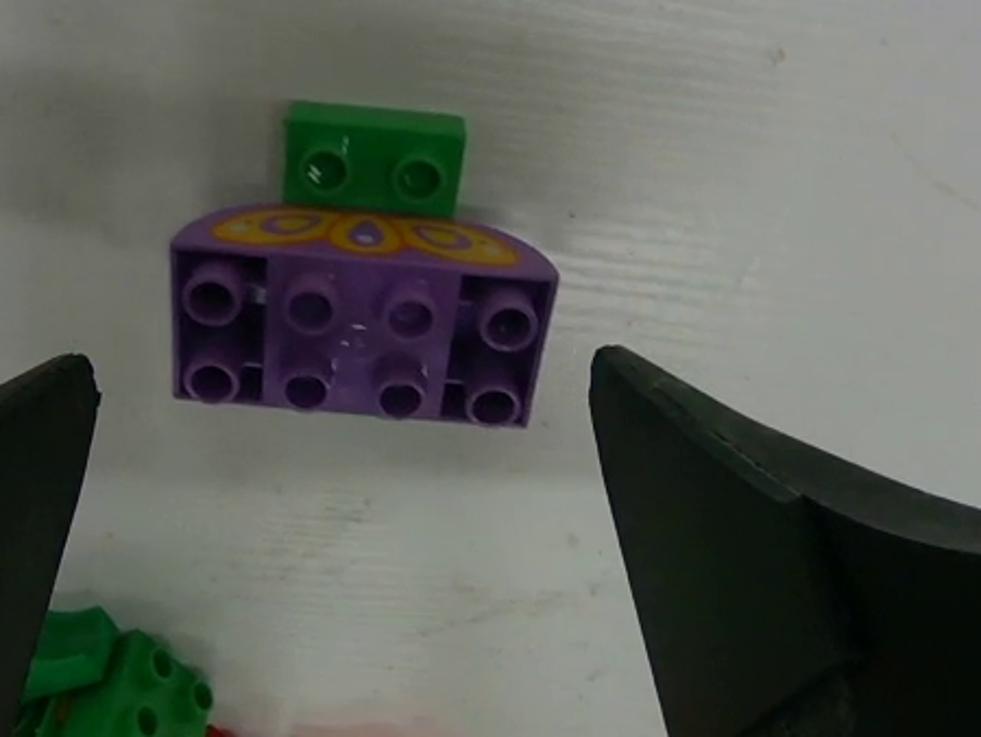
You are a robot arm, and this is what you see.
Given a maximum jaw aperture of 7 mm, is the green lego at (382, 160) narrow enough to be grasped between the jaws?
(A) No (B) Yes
A
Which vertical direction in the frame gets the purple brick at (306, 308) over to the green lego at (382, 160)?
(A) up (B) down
A
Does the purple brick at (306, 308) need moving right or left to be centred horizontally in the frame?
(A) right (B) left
A
